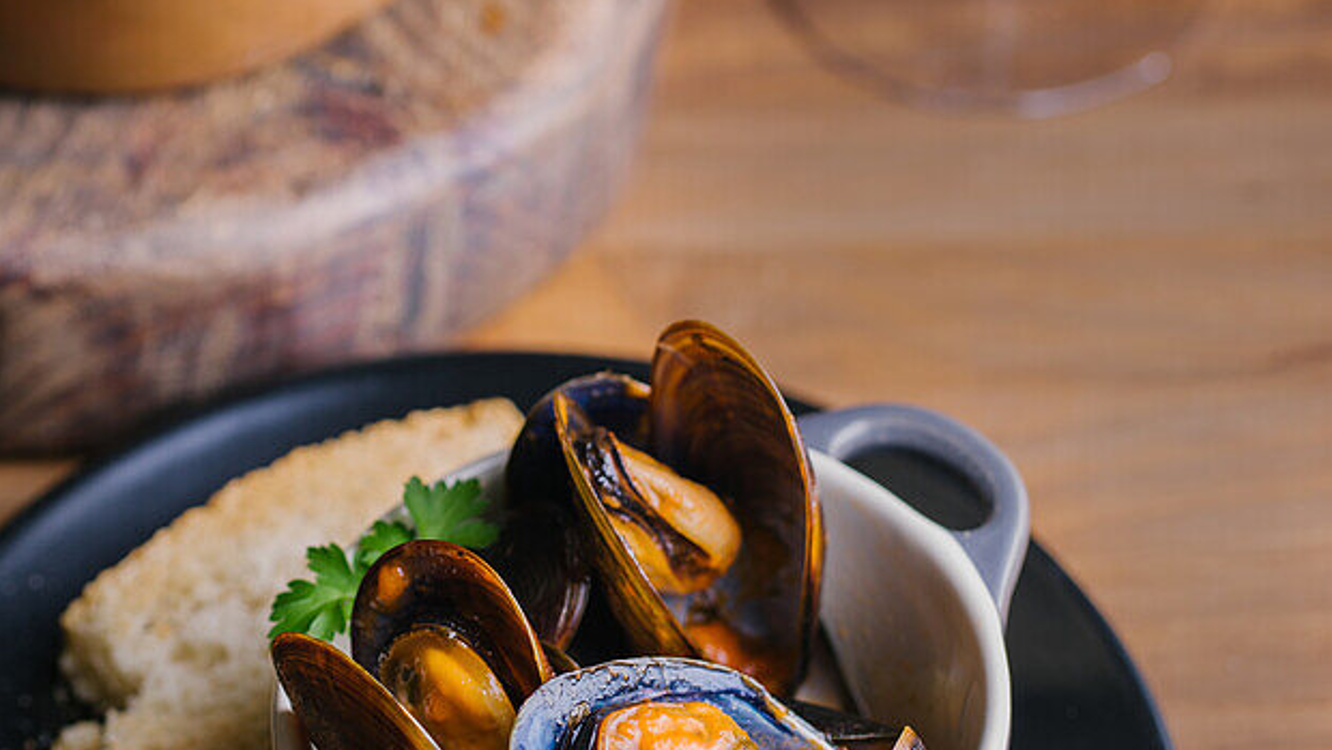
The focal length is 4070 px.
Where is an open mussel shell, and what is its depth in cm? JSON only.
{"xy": [731, 478], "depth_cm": 62.8}
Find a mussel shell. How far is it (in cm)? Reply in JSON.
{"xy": [753, 482], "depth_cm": 62.5}
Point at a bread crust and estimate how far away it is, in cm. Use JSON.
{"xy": [170, 742], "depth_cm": 65.8}
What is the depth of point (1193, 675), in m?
0.71
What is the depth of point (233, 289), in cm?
73.8
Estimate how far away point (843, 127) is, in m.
0.82
